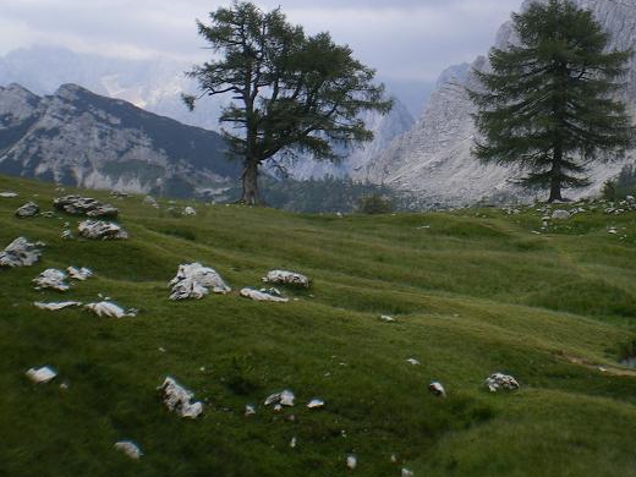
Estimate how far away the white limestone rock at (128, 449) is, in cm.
920.0
